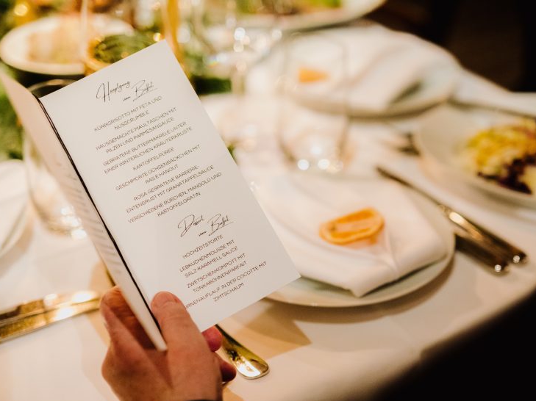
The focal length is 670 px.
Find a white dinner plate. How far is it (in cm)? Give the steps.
Location: (403, 104)
Edges: (248, 76), (460, 74)
Apparent size = √((460 − 248)² + (76 − 74)²) = 212 px
Real size ≈ 30.2 cm
Distance = focal length × real size ÷ apparent size = 670 × 30.2 ÷ 212 = 95.4 cm
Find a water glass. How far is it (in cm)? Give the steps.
Location: (48, 182)
Edges: (36, 84), (56, 231)
Apparent size = √((56 − 36)² + (231 − 84)²) = 148 px
Real size ≈ 14.9 cm
Distance = focal length × real size ÷ apparent size = 670 × 14.9 ÷ 148 = 67.5 cm
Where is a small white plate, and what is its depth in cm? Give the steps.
Location: (379, 294)
Edges: (270, 299), (454, 240)
Apparent size = √((454 − 270)² + (299 − 240)²) = 193 px
Real size ≈ 16.5 cm
Distance = focal length × real size ÷ apparent size = 670 × 16.5 ÷ 193 = 57.3 cm
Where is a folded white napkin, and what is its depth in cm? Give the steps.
Location: (354, 258)
Edges: (254, 192), (440, 258)
Apparent size = √((440 − 254)² + (258 − 192)²) = 197 px
Real size ≈ 17.9 cm
Distance = focal length × real size ÷ apparent size = 670 × 17.9 ÷ 197 = 60.9 cm
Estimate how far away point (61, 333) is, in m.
0.545
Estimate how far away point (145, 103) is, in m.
0.439
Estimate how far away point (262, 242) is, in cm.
46.6
